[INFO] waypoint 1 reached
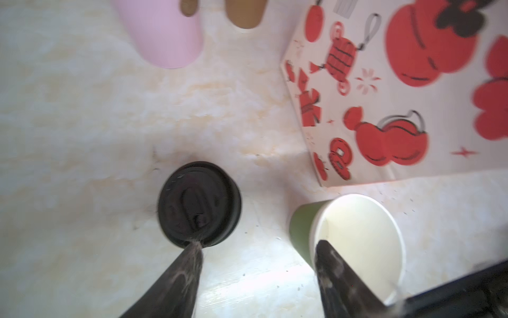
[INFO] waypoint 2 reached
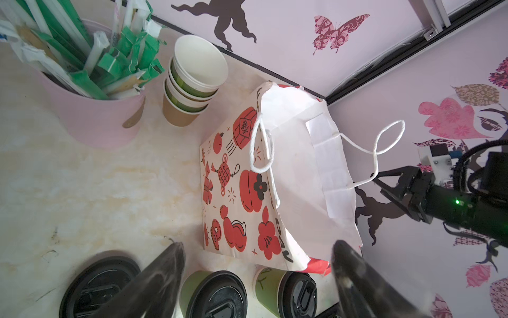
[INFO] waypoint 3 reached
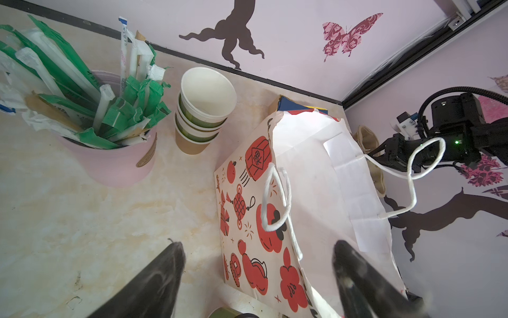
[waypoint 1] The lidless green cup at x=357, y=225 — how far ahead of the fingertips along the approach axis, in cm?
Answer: Approx. 8.3 centimeters
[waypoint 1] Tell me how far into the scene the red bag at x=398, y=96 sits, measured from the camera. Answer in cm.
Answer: Approx. 13.9 centimeters
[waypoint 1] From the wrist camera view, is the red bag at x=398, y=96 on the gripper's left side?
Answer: No
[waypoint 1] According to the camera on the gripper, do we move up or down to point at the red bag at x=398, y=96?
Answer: Up
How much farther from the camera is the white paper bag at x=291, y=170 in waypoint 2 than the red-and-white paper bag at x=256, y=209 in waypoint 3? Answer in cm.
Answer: 9.8 centimeters
